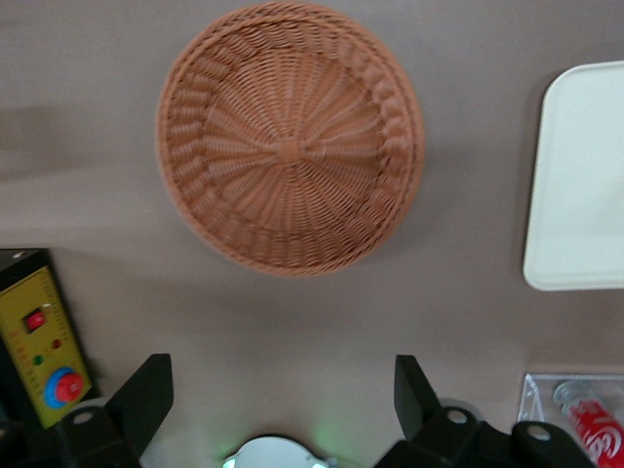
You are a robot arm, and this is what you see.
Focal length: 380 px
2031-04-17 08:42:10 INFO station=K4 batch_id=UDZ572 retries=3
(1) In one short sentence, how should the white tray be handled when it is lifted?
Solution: It should be held firmly by its rim and kept level.
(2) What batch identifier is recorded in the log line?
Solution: The batch identifier is UDZ572.
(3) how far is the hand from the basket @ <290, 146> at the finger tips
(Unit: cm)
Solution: 32.7
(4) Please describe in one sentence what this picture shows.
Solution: The picture shows a round woven basket on a grey surface, with a white tray to the right, a yellow and black control box to the left, a red-labelled item in a clear container at the lower right, and black gripper parts along the bottom edge.
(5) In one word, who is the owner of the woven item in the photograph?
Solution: Unknown
